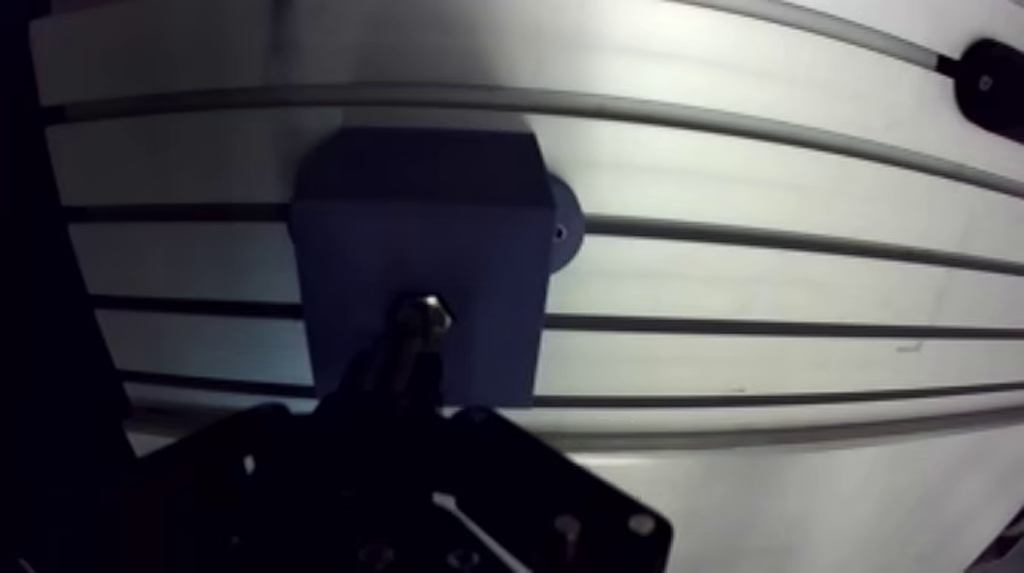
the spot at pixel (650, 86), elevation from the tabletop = 0 inches
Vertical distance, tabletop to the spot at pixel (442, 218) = 3 inches
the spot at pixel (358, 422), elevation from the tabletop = 5 inches
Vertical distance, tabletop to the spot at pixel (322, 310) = 3 inches
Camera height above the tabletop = 8 inches
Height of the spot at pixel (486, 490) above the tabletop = 6 inches
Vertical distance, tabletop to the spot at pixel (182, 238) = 0 inches
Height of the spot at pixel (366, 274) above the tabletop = 3 inches
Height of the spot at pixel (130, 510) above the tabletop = 6 inches
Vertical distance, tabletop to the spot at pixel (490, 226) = 3 inches
